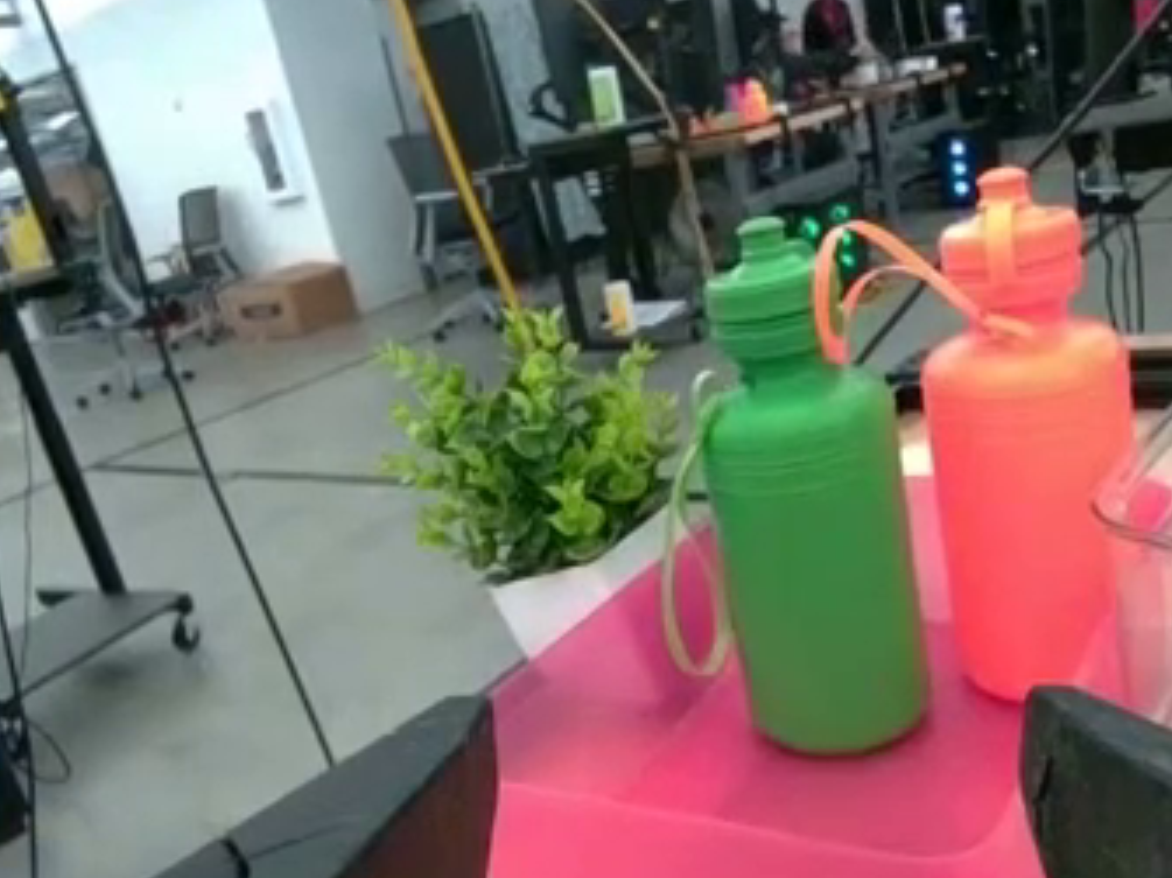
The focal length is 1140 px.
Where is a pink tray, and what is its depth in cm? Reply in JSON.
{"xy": [722, 862], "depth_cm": 30.1}
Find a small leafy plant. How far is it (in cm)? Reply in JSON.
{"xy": [537, 463], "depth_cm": 45.2}
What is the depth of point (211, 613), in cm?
292.3
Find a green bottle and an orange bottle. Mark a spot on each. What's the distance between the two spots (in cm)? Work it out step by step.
Green bottle: at (799, 432), depth ≈ 37.9 cm
Orange bottle: at (1026, 390), depth ≈ 38.4 cm
Gap in the image plane ≈ 7.9 cm
Depth gap = 38.4 − 37.9 = 0.5 cm
Distance = √(gap in the image plane² + depth gap²) = √(7.9² + 0.5²) = 7.9 cm
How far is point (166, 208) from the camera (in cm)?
576.6
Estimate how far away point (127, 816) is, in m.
2.11
